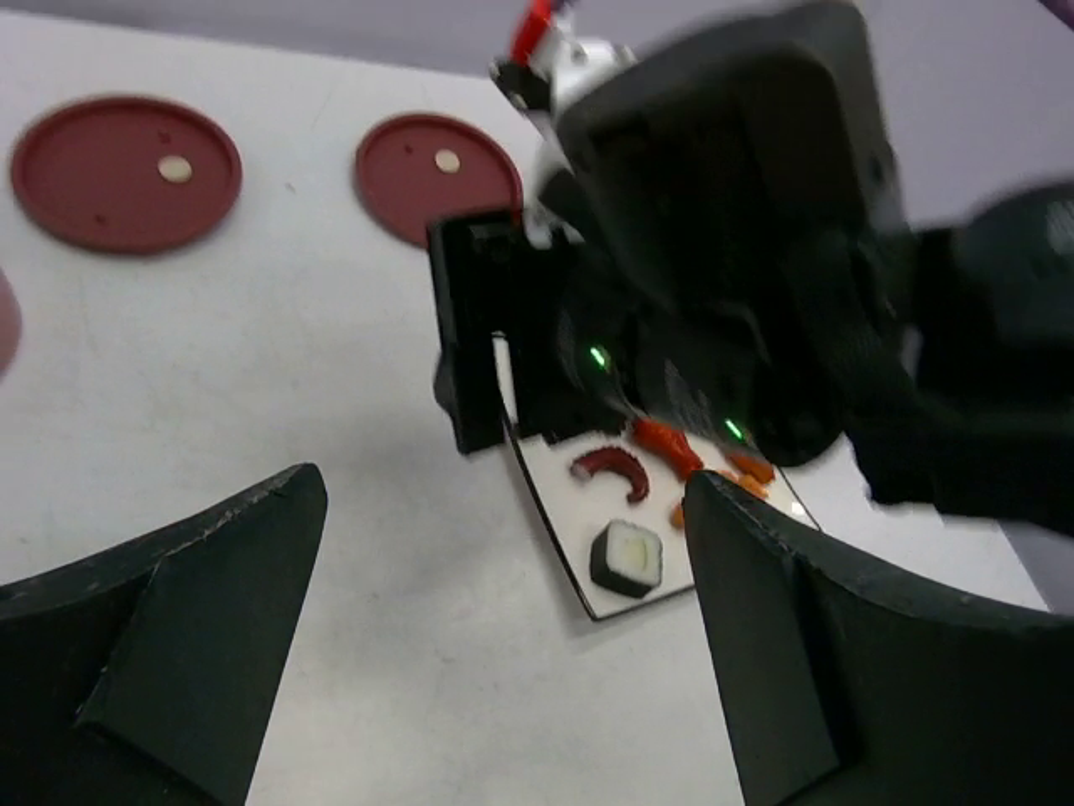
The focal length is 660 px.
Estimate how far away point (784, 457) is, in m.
0.190
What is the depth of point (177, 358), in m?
0.423
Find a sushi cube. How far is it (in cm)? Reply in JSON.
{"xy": [628, 553], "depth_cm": 42.5}
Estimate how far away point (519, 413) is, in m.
0.270
